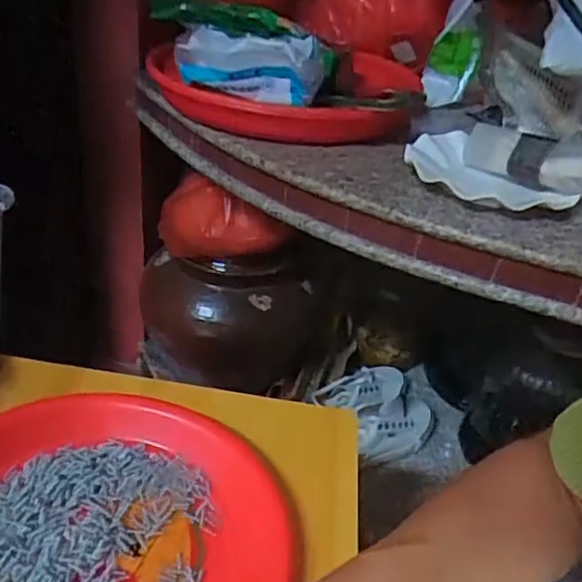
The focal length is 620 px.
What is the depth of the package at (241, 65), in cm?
69.4
